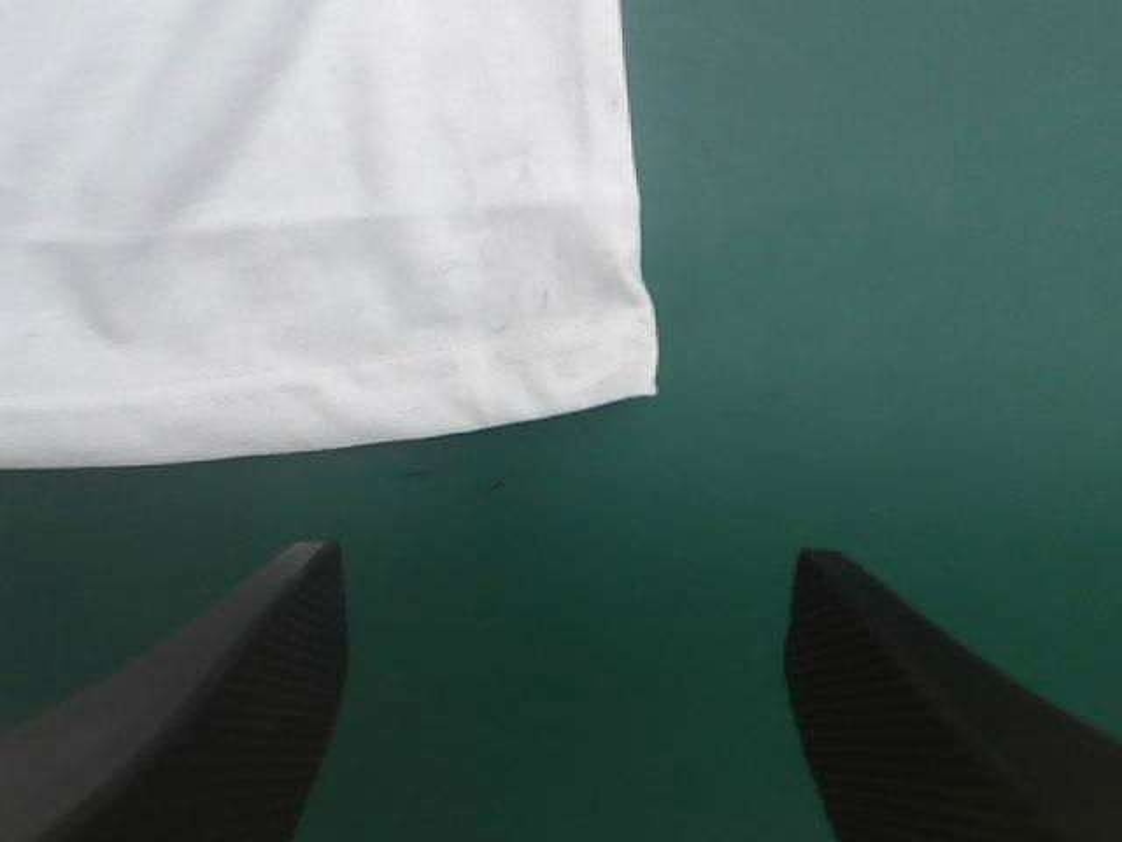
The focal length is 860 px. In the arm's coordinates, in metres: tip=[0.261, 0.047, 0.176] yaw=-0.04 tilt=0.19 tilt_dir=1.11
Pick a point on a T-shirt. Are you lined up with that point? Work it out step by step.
T-shirt: at (302, 223)
Going straight down, the gripper lands at: (534, 427)
Offset right in the image: about -0.056 m
Offset up in the image: about 0.051 m
Image right, in the arm's axes = (cos(yaw), sin(yaw)) = (cos(-0.04), sin(-0.04)) = (0.999, -0.040)
Image up, in the arm's axes = (-sin(yaw), cos(yaw)) = (0.040, 0.999)
Move = offset right * image right + offset up * image up = -0.056 * (0.999, -0.040) + 0.051 * (0.040, 0.999) = (-0.054, 0.053) m
Goal = tip + move = (0.261, 0.047) + (-0.054, 0.053) = (0.207, 0.100) m
Length of the move = sqrt((-0.054)^2 + 0.053^2) = 0.076 m
Lined up (within 0.02 m)? 0.076 >= 0.02, so no
